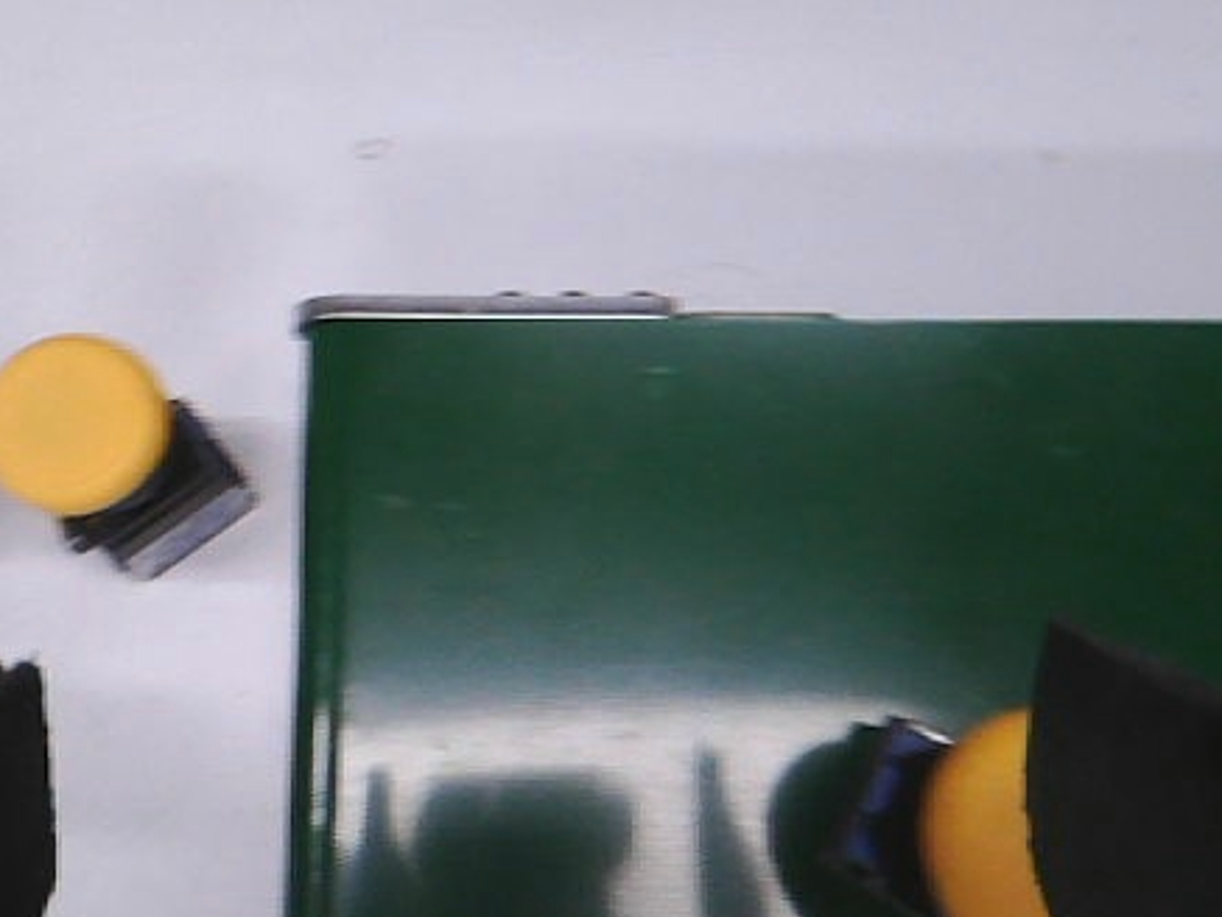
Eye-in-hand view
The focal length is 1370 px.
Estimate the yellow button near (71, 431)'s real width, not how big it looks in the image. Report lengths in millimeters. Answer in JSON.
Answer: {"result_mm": 36}
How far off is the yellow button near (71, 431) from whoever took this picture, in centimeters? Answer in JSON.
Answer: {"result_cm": 27.4}
